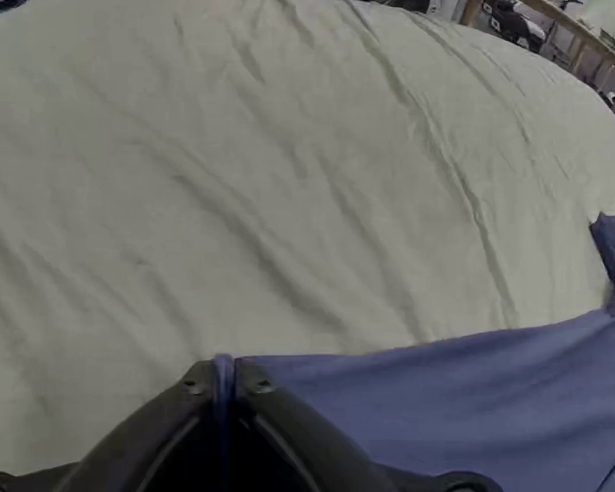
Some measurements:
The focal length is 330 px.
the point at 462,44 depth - 580 millimeters.
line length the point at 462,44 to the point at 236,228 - 664 millimeters.
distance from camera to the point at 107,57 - 291 millimeters.
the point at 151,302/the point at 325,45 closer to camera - The point at 151,302.
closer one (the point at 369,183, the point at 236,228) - The point at 236,228.
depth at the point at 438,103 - 385 millimeters.
